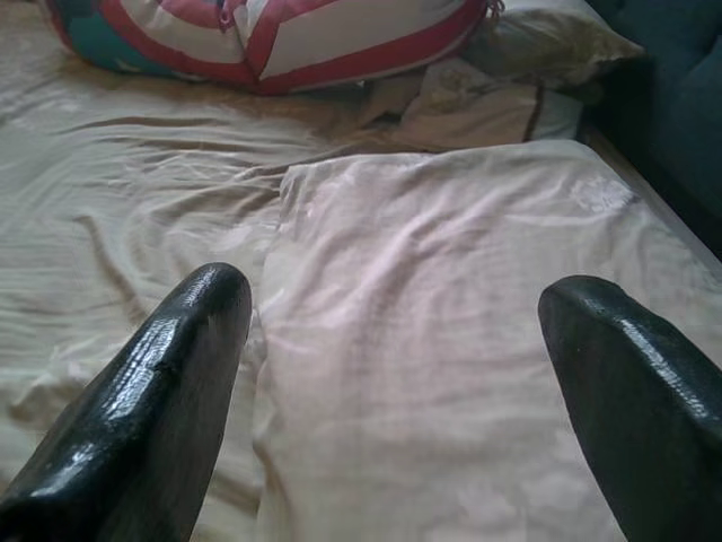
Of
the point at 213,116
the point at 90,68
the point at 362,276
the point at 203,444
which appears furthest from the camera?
the point at 90,68

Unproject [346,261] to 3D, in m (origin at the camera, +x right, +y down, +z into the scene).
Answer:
(-0.015, -0.008, 0.393)

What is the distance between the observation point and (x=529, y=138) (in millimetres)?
728

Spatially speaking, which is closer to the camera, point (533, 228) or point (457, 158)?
point (533, 228)

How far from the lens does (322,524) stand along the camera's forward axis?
0.236m

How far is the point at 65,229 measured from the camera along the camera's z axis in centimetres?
55.4

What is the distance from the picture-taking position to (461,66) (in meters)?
0.720

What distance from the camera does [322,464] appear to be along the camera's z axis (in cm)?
25.6

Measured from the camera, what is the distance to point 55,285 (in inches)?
19.08

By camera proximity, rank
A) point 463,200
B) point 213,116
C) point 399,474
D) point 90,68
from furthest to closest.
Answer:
point 90,68 > point 213,116 > point 463,200 > point 399,474

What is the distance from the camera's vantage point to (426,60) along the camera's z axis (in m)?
0.696

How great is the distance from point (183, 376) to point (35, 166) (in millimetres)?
764

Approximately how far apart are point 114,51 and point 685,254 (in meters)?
0.986

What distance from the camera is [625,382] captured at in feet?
0.236

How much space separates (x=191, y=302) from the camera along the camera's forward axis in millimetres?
80

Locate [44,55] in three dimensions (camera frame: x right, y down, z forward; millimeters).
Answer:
(-675, -455, 947)

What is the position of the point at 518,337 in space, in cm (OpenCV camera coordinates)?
(10.9, 4.7, 32.2)

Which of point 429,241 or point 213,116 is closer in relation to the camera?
point 429,241

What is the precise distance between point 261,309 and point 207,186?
341 millimetres

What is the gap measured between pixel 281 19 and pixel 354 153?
0.809 ft

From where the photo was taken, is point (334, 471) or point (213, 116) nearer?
point (334, 471)

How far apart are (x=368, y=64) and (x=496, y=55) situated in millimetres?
208

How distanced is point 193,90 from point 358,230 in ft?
1.999
